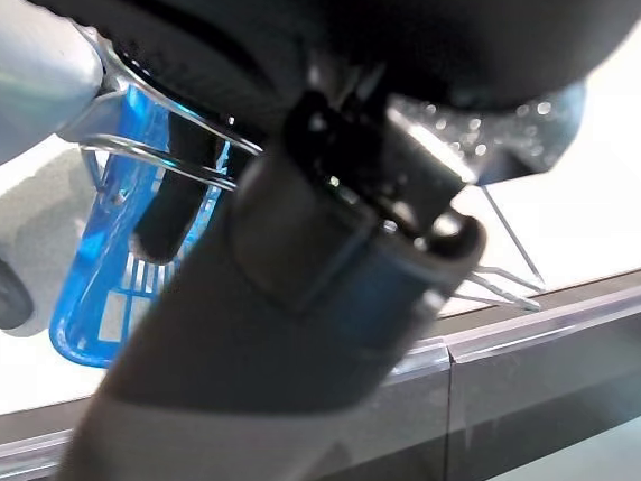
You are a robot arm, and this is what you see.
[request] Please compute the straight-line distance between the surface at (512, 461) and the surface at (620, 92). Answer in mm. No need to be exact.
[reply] Roughly 771 mm
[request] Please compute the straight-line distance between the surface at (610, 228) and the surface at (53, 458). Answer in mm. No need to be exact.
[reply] Roughly 1104 mm
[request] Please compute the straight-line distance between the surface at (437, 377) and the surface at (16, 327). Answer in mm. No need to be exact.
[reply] Roughly 633 mm
